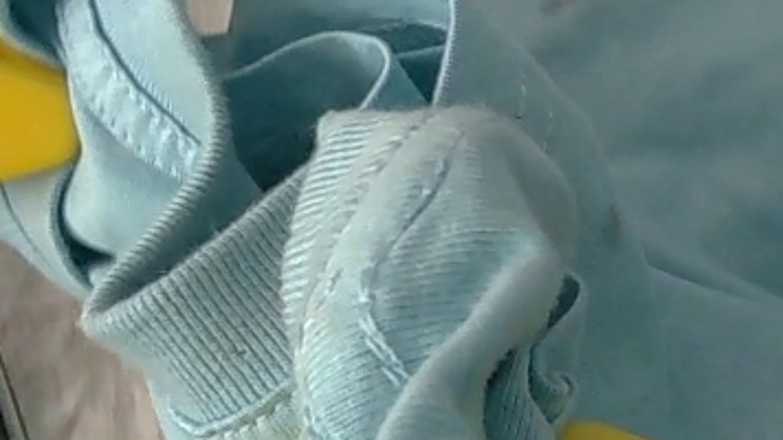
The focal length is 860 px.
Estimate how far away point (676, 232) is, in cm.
22.3
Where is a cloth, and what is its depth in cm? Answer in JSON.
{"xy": [364, 291], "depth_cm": 6.3}
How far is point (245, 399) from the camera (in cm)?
10.4
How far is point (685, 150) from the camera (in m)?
0.234
